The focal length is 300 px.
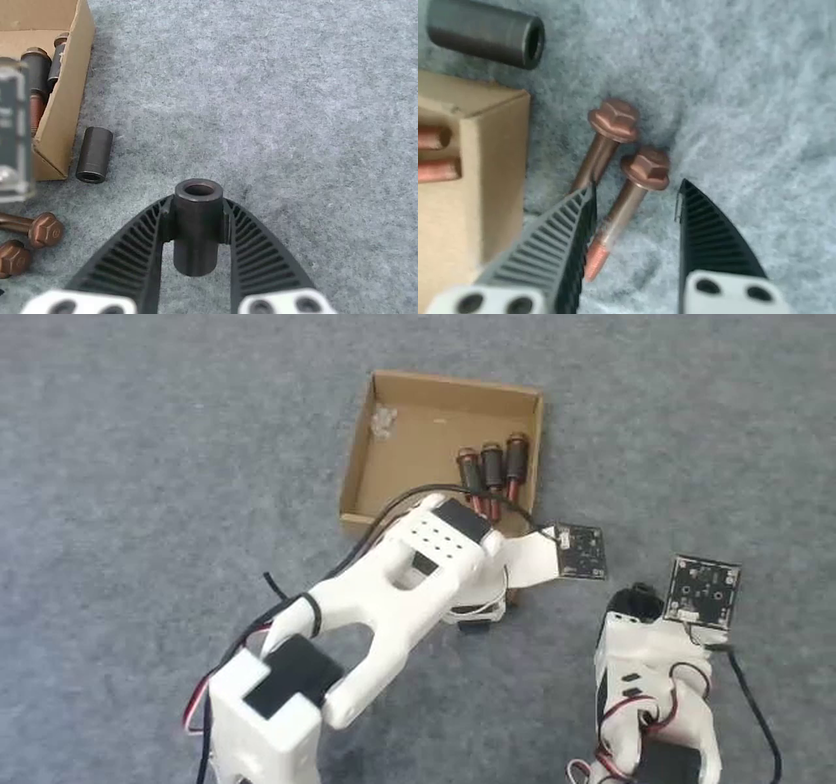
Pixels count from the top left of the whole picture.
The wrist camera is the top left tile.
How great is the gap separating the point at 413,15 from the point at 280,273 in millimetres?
384

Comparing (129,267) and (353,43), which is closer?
(129,267)

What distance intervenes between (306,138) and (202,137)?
0.276 ft

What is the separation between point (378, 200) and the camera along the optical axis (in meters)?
0.211

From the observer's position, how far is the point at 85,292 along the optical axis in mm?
77

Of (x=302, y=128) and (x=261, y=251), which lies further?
(x=302, y=128)

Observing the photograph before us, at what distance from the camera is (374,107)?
0.255 m

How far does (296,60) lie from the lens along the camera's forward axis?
0.291m

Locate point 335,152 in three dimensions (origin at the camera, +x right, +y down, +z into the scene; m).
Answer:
(0.101, -0.002, 0.233)

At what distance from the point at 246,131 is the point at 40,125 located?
0.148 meters

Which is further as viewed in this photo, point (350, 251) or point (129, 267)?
point (350, 251)

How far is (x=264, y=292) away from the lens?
0.082 metres

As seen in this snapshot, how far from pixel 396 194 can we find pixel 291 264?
166 millimetres

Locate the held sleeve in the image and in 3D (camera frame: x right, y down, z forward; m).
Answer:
(196,228), at (-0.004, 0.030, 0.121)

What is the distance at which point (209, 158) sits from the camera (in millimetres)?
231

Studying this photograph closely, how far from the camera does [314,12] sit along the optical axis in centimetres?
34.0

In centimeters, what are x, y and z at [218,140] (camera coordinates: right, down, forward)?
(0.9, -1.2, 23.9)

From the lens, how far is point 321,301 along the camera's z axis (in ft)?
0.240
